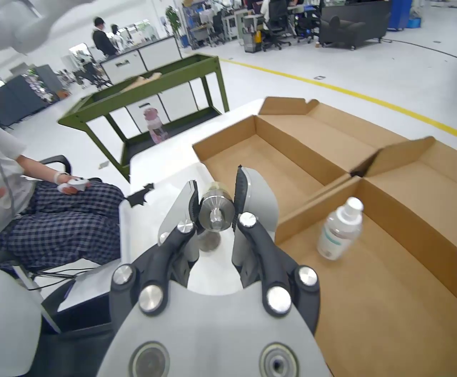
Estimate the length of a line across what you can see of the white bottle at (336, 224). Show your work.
Actual size: about 4.3 cm
Endpoints: (327, 216), (355, 240)
Size in the image = sqrt((355 - 327)^2 + (240 - 216)^2) = 37 px
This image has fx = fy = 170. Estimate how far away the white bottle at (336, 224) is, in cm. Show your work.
Depth = focal length * actual size / size in the image = 170 * 4.3 / 37 = 19.8 cm
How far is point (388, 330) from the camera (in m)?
0.189
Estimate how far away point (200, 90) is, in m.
2.821
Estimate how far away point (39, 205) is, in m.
0.649
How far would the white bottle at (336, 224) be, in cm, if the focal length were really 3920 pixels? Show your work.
Depth = focal length * actual size / size in the image = 3920 * 4.3 / 37 = 455.6 cm
